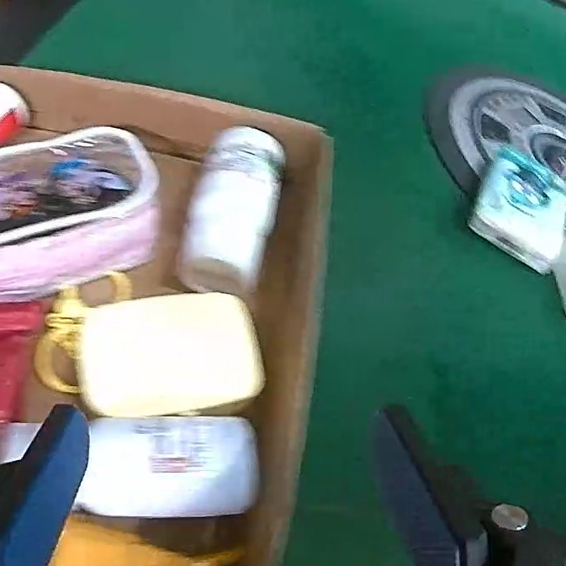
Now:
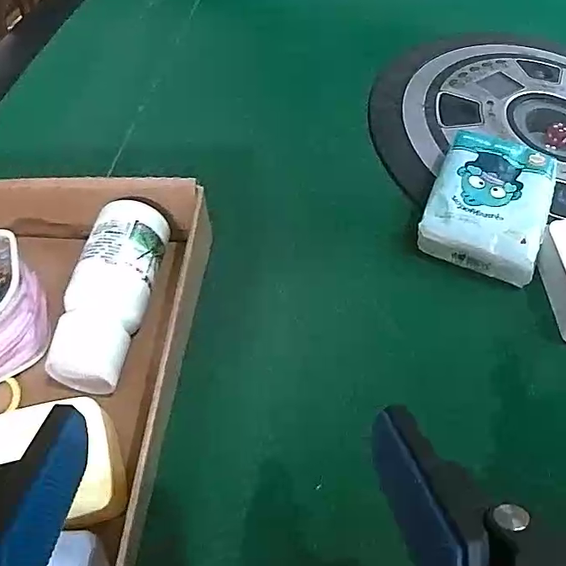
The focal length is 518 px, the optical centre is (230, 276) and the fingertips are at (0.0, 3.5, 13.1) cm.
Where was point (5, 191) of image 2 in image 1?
[118, 92]
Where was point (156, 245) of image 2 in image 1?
[280, 175]
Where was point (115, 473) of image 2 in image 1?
[262, 366]
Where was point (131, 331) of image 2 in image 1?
[266, 244]
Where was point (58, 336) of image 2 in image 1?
[190, 237]
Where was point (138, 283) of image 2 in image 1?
[271, 203]
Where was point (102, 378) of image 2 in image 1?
[239, 278]
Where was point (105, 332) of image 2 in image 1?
[244, 240]
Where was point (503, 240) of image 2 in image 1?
[536, 234]
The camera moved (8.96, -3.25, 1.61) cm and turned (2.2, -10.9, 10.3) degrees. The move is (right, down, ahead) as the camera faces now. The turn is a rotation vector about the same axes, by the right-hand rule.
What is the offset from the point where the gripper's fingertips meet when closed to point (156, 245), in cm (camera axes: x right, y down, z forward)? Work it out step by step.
Match in image 1: (280, 175)
Lens distortion: small
Without the rotation = (280, 175) rotated by (-2.2, 10.9, -10.3) degrees = (363, 176)
Parallax in x = 363 - 156 = 207 px
Pixels from centre = 363 - 230 = 133 px
Depth = (focal length * move right - pixels from centre * move ahead) / parallax = (518 * 8.96 - 133 * 1.61) / 207 = (4641.28 - 214.13) / 207 = 4427.15 / 207 = 21.4 cm
Right of the camera = (x - centre x) * depth / focal length = (156 - 230) * 21.4 / 518 = -3.1 cm
Down from the camera = (y - centre y) * depth / focal length = (245 - 276) * 21.4 / 518 = -1.3 cm
From the fingertips = (right, down, depth) - fingertips = (-3.1, -1.3, 21.4) - (0.0, 3.5, 13.1) = (-3.1, -4.8, 8.3) cm
Is that point where the fingertips would close? no
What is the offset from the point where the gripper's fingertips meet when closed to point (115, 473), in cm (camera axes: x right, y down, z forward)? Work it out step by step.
Match in image 1: (262, 366)
Lens distortion: large, but it has little effect on this depth
Without the rotation = (262, 366) rotated by (-2.2, 10.9, -10.3) degrees = (382, 373)
Parallax in x = 382 - 115 = 267 px
Pixels from centre = 382 - 230 = 152 px
Depth = (focal length * move right - pixels from centre * move ahead) / parallax = (518 * 8.96 - 152 * 1.61) / 267 = (4641.28 - 244.72) / 267 = 4396.56 / 267 = 16.5 cm
Right of the camera ≈ -3.9 cm
Down from the camera ≈ 6.7 cm
From the fingertips = (right, down, depth) - fingertips = (-3.9, 6.7, 16.5) - (0.0, 3.5, 13.1) = (-3.9, 3.2, 3.4) cm
Is that point where the fingertips would close? no
